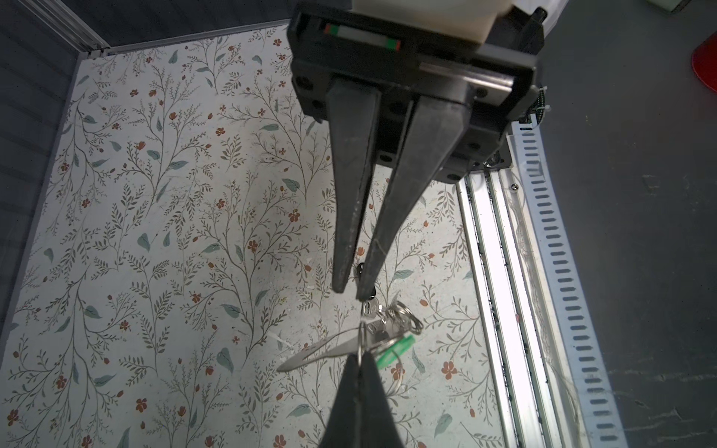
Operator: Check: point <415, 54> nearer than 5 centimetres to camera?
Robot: no
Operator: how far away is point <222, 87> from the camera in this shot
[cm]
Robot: 47.0
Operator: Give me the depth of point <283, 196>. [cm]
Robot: 40.1
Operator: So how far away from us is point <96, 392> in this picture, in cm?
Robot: 35.3
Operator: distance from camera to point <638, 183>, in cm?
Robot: 35.0
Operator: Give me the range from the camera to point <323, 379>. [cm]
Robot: 32.9
